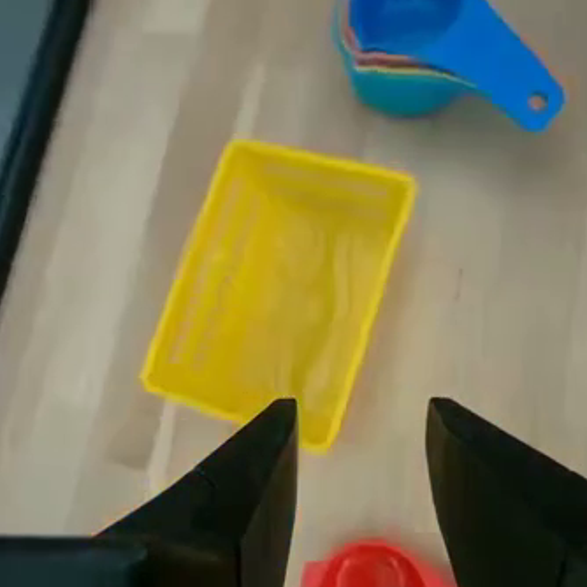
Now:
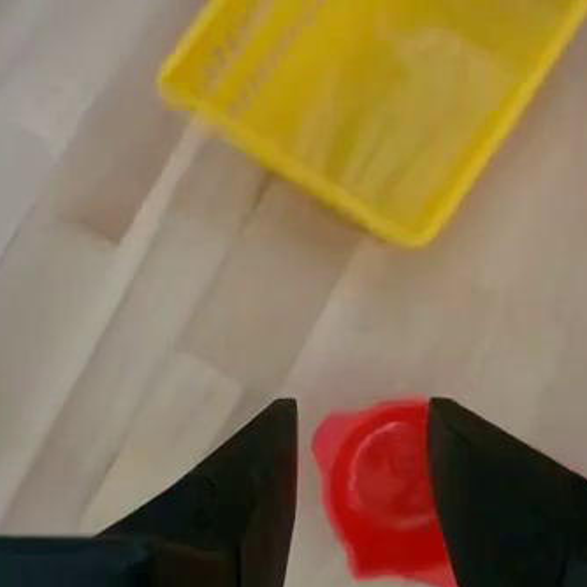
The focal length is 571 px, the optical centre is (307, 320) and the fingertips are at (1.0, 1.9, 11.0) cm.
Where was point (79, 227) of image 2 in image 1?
[118, 464]
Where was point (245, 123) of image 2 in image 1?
[198, 398]
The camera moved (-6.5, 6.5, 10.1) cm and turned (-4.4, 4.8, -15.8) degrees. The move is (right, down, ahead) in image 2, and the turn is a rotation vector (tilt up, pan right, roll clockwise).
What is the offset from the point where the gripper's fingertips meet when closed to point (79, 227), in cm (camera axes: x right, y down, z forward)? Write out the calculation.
In image 1: (118, 464)
Lens distortion: small
Without the rotation = (118, 464) rotated by (4.4, -4.8, 15.8) degrees = (39, 358)
Disparity in y = 358 - 227 = 131 px
Pixels from centre = 358 - 320 = 38 px
Depth = (focal length * move down - pixels from centre * move ahead) / disparity = (571 * 6.5 - 38 * 10.1) / 131 = (3711.5 - 383.8) / 131 = 3327.7 / 131 = 25.4 cm
Right of the camera = (x - centre x) * depth / focal length = (79 - 307) * 25.4 / 571 = -10.1 cm
Down from the camera = (y - centre y) * depth / focal length = (227 - 320) * 25.4 / 571 = -4.1 cm
From the fingertips = (right, down, depth) - fingertips = (-10.1, -4.1, 25.4) - (1.0, 1.9, 11.0) = (-11.1, -6.0, 14.4) cm
Would the fingertips close on that exact spot? no
